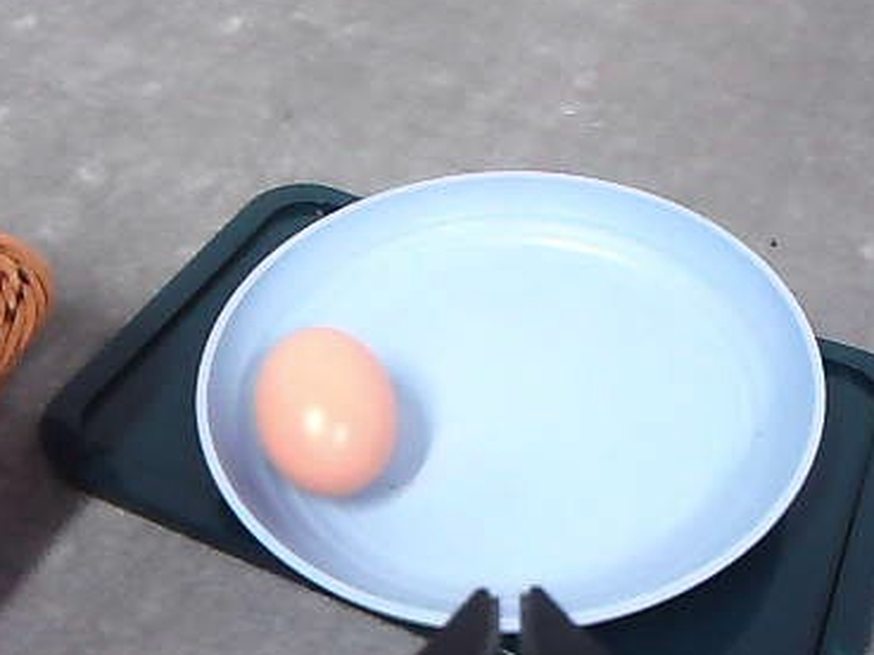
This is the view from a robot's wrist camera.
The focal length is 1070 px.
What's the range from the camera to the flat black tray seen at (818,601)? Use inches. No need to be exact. 13 in.
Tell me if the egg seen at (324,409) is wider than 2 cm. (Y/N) Y.
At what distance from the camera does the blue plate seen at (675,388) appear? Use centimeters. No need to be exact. 37 cm.
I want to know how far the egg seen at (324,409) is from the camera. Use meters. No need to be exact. 0.32 m.
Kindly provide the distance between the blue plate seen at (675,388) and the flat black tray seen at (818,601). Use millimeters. 85 mm.
